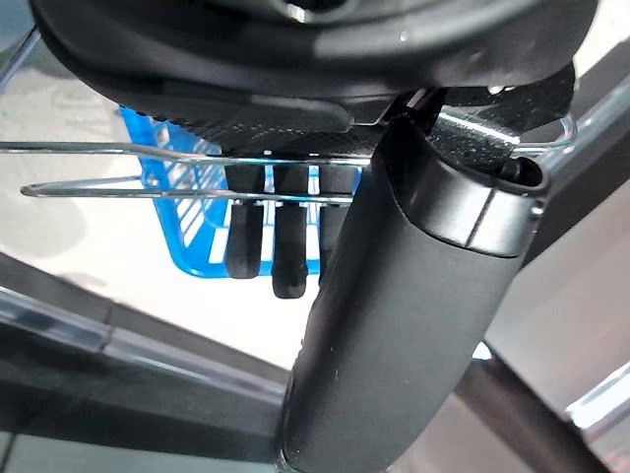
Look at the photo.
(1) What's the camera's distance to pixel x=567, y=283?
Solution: 89 cm
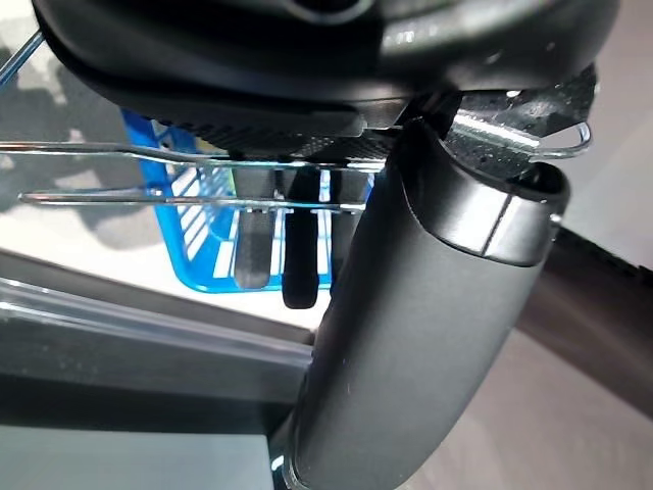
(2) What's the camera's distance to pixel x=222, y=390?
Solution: 78 cm
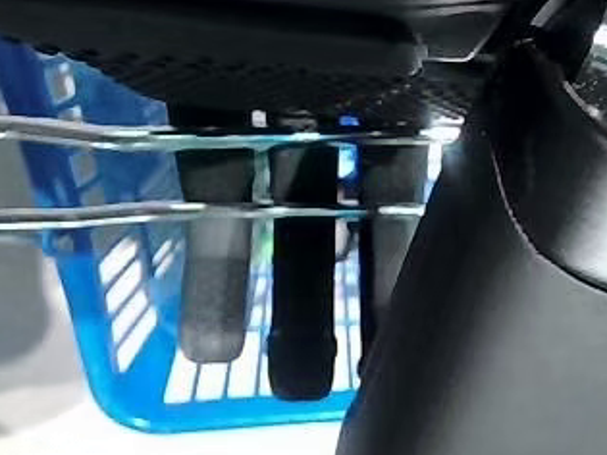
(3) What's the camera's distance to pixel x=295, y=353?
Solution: 18 cm
